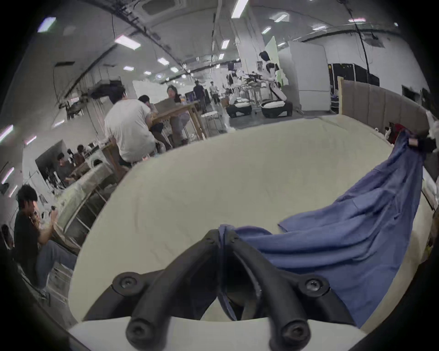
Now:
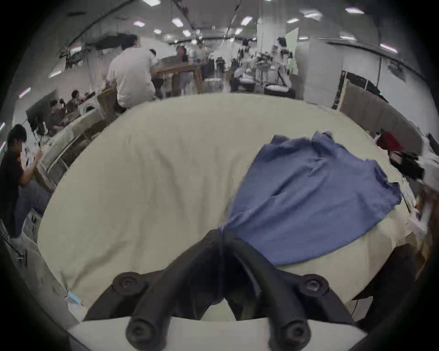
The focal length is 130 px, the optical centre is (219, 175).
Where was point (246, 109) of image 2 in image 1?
[248, 157]
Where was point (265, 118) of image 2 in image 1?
[271, 168]
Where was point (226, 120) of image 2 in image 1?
[229, 182]
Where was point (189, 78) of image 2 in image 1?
[187, 117]
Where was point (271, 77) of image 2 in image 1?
[265, 93]
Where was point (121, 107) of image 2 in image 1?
[126, 162]
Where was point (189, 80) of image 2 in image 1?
[186, 119]
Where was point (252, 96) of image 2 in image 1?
[251, 131]
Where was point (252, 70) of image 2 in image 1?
[245, 91]
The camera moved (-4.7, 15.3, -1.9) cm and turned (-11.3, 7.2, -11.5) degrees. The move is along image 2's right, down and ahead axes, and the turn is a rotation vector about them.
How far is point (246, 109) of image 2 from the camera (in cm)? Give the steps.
Match in image 1: (248, 157)
Lens distortion: too large to triangulate
Estimated depth ≈ 57.8 cm
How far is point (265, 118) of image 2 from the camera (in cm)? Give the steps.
Match in image 1: (271, 168)
Lens distortion: too large to triangulate
Estimated depth ≈ 49.8 cm
